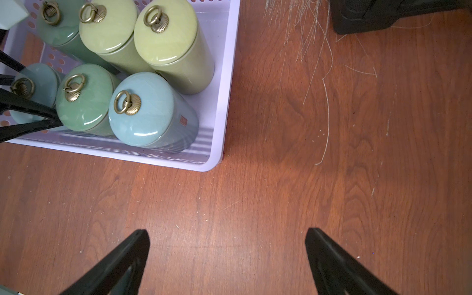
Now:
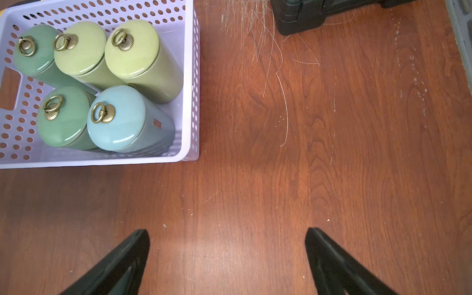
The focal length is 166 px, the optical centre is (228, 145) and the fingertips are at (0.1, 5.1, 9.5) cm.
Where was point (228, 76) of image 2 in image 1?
[266, 74]
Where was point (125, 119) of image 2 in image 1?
[151, 114]
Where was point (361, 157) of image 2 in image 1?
[411, 195]
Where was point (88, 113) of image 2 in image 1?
[111, 100]
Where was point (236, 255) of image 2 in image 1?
[249, 272]
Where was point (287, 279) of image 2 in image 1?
out of view
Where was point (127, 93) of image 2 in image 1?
[155, 82]
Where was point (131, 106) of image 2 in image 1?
[158, 100]
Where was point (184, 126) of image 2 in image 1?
[216, 133]
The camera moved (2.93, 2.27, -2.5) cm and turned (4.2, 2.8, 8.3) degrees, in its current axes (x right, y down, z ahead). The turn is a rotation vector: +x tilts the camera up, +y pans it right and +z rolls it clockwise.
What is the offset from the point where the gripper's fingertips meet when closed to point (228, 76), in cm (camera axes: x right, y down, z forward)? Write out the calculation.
In image 1: (266, 74)
Lens distortion: small
With the camera's turn undone = (266, 74) rotated by (-4.2, -2.8, -8.3) degrees = (247, 85)
Parallax in x = 247 - 228 = 19 px
Pixels from centre = 247 - 228 = 19 px
Depth = (focal length * move right - pixels from centre * move ahead) / parallax = (166 * 2.93 - 19 * (-2.5)) / 19 = (486.38 - (-47.5)) / 19 = 533.88 / 19 = 28.1 cm
Right of the camera ~ 0.1 cm
Down from the camera ~ -10.9 cm
From the fingertips = (right, down, depth) - fingertips = (0.1, -10.9, 28.1) - (0.1, 5.1, 9.5) = (0.0, -16.0, 18.6) cm
Would closing now pinch that exact spot? no
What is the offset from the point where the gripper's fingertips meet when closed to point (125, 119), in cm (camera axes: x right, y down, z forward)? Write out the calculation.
In image 1: (151, 114)
Lens distortion: small
With the camera's turn undone = (151, 114) rotated by (-4.2, -2.8, -8.3) degrees = (139, 138)
Parallax in y = 138 - 119 = 19 px
Pixels from centre = 138 - 145 = -7 px
Depth = (focal length * move down - pixels from centre * move ahead) / parallax = (166 * 2.27 - (-7) * (-2.5)) / 19 = (376.82 - 17.5) / 19 = 359.32 / 19 = 18.9 cm
Right of the camera ~ -11.7 cm
Down from the camera ~ -2.7 cm
From the fingertips = (right, down, depth) - fingertips = (-11.7, -2.7, 18.9) - (0.1, 5.1, 9.5) = (-11.8, -7.8, 9.4) cm
Would closing now pinch that exact spot? no
